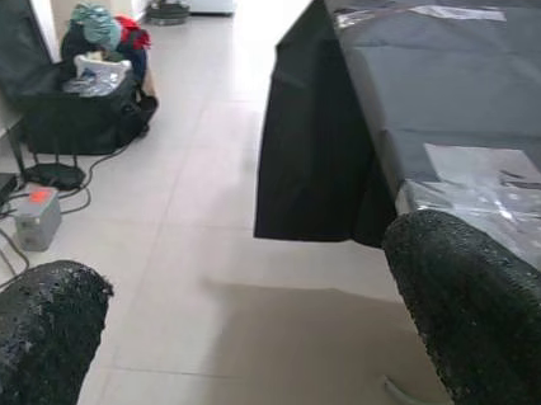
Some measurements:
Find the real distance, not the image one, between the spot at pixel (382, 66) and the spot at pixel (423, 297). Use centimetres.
They're about 43.1 centimetres apart.

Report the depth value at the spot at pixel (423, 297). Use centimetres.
The spot at pixel (423, 297) sits about 9.2 centimetres away.

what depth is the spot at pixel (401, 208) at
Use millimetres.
Depth: 293 millimetres.

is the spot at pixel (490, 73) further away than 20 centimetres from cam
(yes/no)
Yes

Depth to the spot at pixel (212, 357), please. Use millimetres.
It's 1086 millimetres away.

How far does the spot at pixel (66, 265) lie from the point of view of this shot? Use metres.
0.090 metres.

